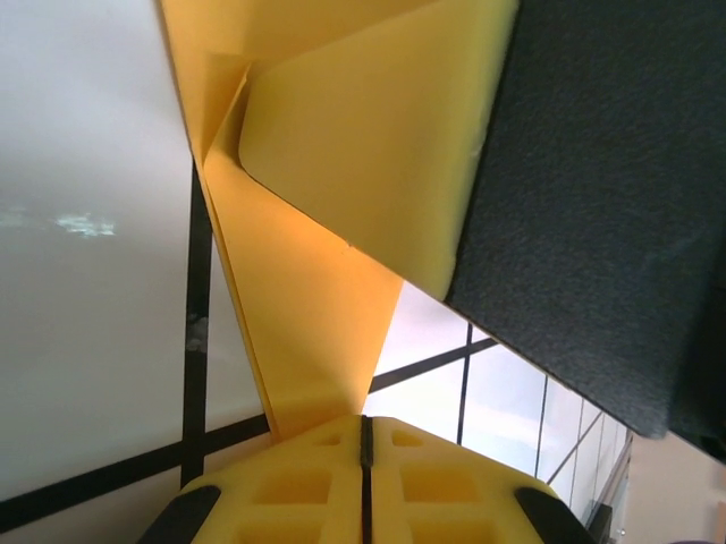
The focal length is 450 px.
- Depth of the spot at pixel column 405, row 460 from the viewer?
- It's 7.1 cm away.
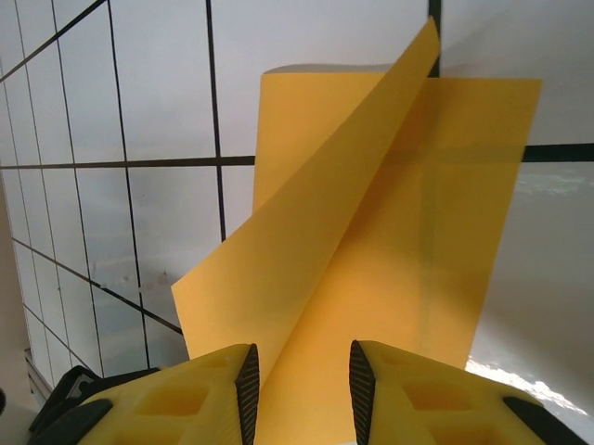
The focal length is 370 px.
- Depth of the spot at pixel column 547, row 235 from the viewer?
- It's 8.8 cm away.
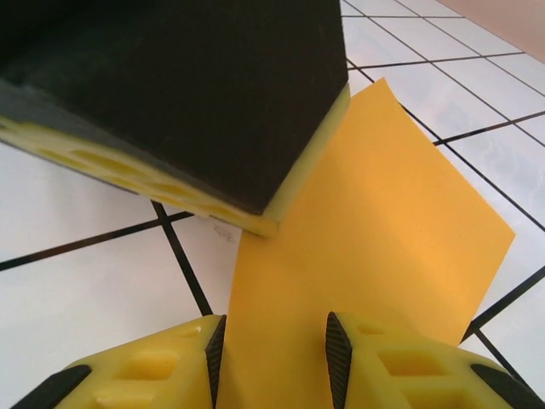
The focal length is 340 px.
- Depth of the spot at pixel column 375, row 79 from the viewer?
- It's 28.1 cm away.
